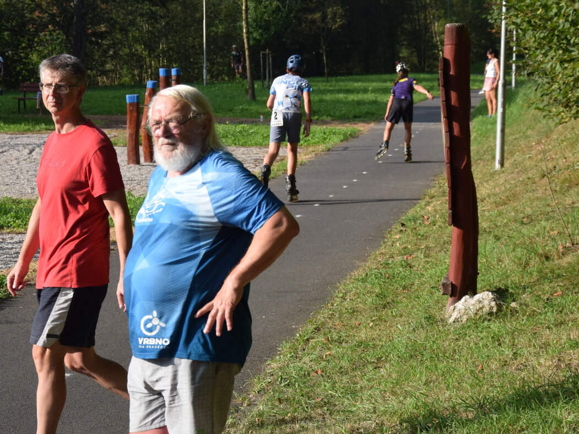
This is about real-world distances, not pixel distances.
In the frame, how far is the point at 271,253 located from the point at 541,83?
10.0 m

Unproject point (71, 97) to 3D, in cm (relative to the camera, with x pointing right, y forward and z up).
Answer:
(-109, 482, 60)

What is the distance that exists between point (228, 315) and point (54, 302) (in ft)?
5.16

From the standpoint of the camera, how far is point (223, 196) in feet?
11.5

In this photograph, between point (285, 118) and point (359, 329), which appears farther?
point (285, 118)

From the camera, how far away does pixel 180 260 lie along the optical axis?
11.5ft

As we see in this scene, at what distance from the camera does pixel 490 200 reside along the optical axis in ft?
41.1

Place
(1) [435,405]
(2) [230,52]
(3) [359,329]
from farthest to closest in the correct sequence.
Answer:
(2) [230,52], (3) [359,329], (1) [435,405]

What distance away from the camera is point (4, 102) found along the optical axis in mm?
37121

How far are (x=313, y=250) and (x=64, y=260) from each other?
597cm

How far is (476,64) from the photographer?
257ft

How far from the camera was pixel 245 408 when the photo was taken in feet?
18.2

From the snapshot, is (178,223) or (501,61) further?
(501,61)

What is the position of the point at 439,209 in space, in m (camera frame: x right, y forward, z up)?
(1.95, 12.48, 0.10)

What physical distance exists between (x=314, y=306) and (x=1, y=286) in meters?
2.82

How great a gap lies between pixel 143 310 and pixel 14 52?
50.7 metres

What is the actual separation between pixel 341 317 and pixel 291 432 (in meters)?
2.53

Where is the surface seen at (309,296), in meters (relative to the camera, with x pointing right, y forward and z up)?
(0.18, 8.42, -0.69)

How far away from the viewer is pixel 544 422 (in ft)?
14.9

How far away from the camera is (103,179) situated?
460 centimetres

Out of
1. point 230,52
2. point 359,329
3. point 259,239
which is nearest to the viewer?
point 259,239

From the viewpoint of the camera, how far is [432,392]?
5332 millimetres

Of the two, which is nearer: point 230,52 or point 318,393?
point 318,393
